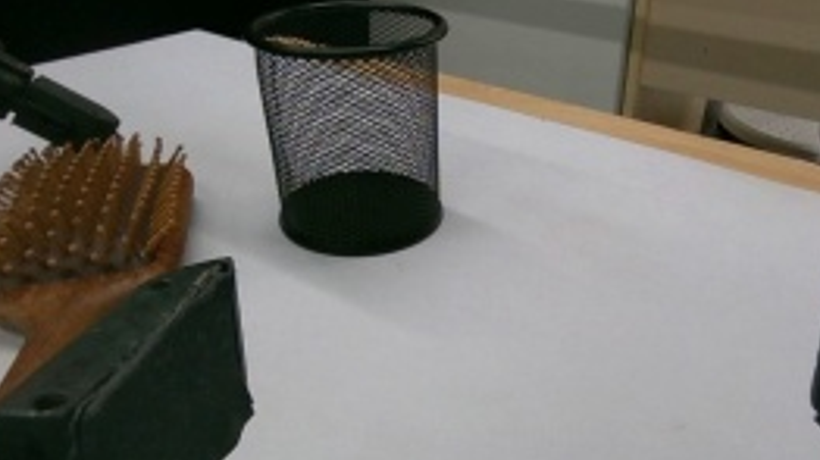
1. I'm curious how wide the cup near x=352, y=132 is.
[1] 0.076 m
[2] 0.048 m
1
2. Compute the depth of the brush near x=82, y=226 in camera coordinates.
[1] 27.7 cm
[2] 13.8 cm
1
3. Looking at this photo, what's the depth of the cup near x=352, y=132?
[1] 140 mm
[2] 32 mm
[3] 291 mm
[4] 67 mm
3
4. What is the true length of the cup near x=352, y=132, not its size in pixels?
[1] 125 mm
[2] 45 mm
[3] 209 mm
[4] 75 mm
1
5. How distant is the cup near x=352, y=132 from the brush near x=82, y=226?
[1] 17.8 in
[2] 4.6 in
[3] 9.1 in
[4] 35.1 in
2
